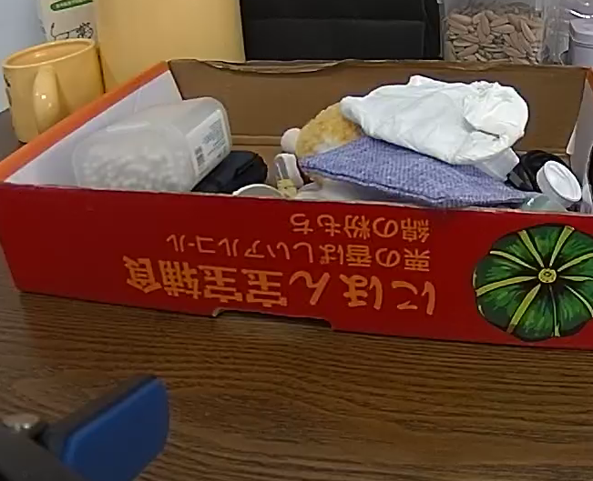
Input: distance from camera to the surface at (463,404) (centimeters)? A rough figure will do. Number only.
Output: 27
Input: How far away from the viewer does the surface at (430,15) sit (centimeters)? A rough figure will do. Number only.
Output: 63
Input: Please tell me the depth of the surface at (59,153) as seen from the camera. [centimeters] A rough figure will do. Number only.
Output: 40
